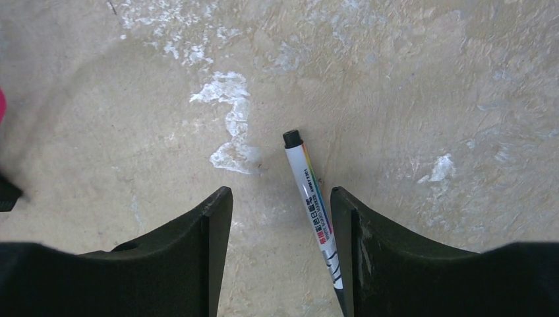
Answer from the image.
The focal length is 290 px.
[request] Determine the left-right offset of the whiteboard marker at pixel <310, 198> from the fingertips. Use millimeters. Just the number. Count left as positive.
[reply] -16
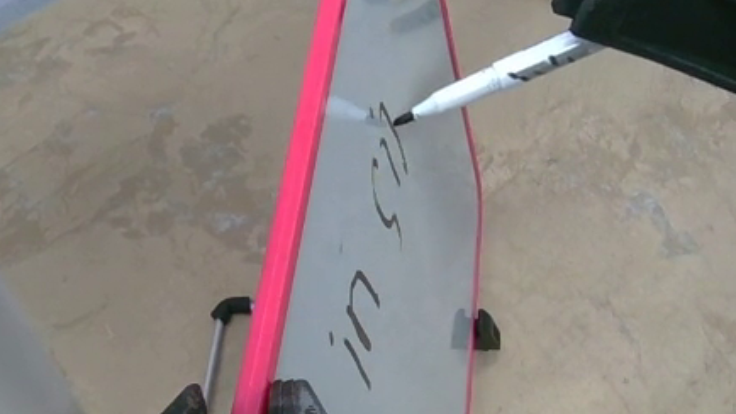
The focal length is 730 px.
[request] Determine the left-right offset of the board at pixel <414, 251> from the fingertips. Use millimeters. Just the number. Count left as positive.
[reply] -56
